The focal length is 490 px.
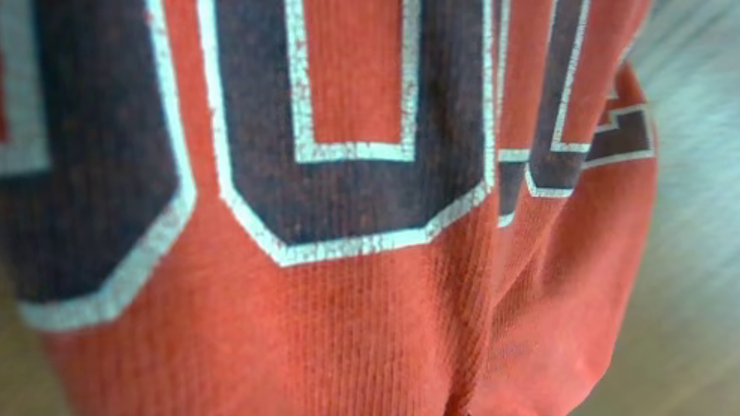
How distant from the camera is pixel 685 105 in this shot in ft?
0.603

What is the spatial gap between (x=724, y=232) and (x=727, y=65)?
0.251 feet

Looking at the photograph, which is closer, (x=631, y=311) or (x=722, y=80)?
(x=722, y=80)

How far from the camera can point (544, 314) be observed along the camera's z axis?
0.130 meters

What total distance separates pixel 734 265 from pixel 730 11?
0.385ft

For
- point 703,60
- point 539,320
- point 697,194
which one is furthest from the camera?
point 697,194

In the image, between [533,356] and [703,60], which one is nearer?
[533,356]

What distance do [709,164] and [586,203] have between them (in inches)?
4.03

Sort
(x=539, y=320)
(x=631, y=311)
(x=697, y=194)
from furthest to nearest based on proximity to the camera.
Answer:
(x=631, y=311) → (x=697, y=194) → (x=539, y=320)

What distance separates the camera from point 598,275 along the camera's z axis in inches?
5.33

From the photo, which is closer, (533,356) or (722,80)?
(533,356)

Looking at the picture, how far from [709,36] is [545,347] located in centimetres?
13.1

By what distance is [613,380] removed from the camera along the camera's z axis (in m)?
0.244

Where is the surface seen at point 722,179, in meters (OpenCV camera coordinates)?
(0.147, -0.012, 0.201)

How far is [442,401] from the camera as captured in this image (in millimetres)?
74

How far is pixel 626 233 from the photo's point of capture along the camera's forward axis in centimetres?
13.8

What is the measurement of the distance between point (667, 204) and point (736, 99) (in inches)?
1.84

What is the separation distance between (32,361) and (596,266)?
20.7 cm

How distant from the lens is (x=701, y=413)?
0.267 metres

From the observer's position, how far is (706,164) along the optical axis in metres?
0.196

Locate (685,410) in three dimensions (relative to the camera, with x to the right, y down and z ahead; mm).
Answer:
(175, 113, 264)

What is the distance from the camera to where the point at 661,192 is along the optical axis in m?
0.199

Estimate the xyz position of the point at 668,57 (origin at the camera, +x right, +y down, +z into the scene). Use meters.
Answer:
(0.108, -0.054, 0.174)
